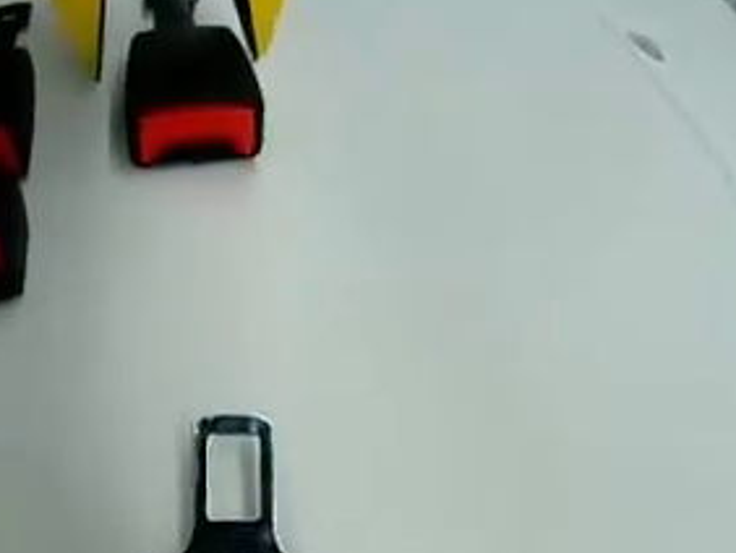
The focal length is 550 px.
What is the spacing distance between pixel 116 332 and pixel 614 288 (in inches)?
8.49

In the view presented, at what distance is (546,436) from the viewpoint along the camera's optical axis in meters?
0.19

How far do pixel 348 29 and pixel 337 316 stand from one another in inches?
7.99

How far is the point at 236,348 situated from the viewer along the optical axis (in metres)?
0.17

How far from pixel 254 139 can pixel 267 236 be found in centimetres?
4.0

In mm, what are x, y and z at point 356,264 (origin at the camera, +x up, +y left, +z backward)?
(4, 4, -204)

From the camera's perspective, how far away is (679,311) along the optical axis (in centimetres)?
25.8

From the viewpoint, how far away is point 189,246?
0.19 metres

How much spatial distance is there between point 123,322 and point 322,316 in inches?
2.58

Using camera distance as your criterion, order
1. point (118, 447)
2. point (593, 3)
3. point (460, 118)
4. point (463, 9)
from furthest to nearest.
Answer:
point (593, 3), point (463, 9), point (460, 118), point (118, 447)

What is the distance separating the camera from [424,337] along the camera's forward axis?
0.636 feet

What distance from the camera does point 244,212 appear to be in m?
0.20

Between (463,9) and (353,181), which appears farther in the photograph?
(463,9)

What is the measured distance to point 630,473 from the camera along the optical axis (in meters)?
0.19

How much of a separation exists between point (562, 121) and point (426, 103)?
9.8 cm

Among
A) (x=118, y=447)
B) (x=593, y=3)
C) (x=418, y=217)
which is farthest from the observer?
(x=593, y=3)

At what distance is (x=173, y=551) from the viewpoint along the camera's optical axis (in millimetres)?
128

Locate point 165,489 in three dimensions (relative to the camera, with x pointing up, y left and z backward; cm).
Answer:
(-5.9, 5.5, -13.7)

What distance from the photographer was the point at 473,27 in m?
0.36

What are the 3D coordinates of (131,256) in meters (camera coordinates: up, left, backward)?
(0.009, 0.080, -0.179)

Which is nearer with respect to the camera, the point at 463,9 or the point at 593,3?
the point at 463,9

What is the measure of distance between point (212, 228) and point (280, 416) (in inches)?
2.95

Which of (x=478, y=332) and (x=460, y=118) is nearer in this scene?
(x=478, y=332)
